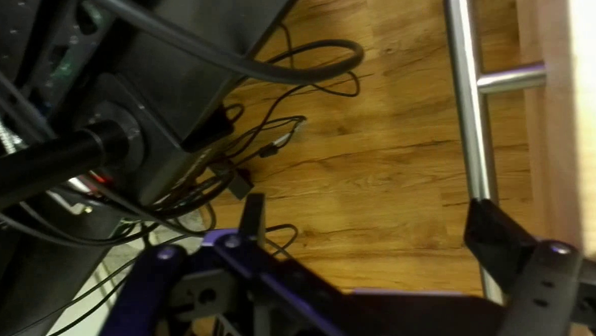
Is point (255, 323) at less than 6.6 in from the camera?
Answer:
yes
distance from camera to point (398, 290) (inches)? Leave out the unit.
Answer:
46.3
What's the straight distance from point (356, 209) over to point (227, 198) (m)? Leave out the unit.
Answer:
0.458
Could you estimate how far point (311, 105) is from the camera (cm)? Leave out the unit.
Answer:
107.6
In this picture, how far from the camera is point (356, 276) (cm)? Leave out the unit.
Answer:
121.7
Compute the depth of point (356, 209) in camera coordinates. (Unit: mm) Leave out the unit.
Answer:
1134
